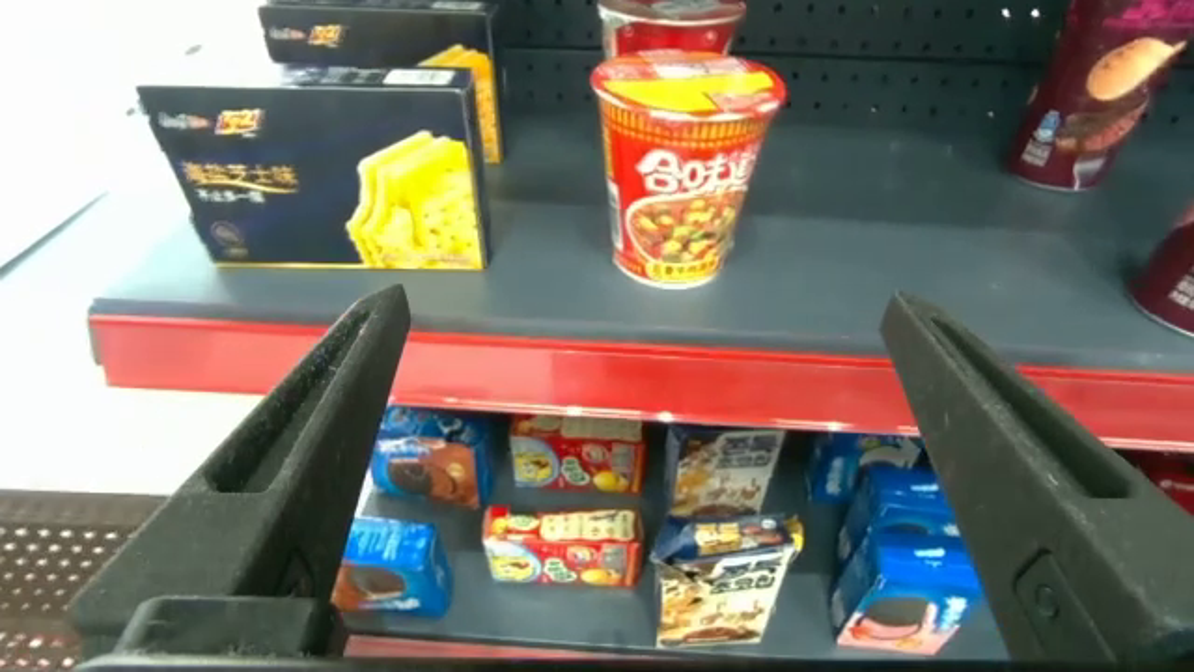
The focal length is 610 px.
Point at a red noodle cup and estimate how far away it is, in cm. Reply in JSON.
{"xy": [691, 103], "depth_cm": 26.3}
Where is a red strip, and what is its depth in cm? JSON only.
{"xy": [512, 374], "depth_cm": 30.8}
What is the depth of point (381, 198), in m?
0.314
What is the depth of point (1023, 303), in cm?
32.6
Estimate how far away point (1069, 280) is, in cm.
34.5
